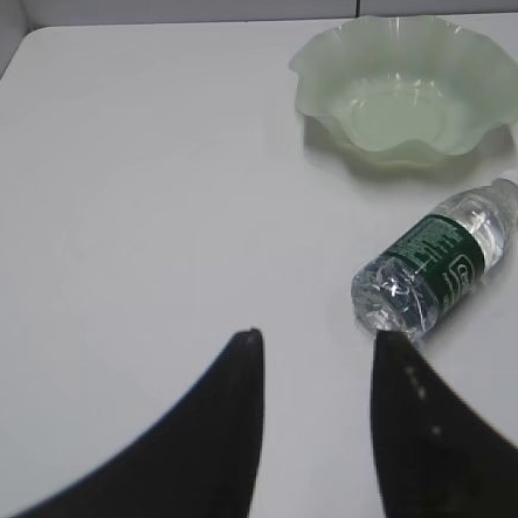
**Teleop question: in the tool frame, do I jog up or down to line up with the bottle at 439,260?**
Down.

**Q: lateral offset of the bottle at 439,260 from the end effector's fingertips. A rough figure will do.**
Right 0.08 m.

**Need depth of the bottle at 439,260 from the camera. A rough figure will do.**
0.37 m.

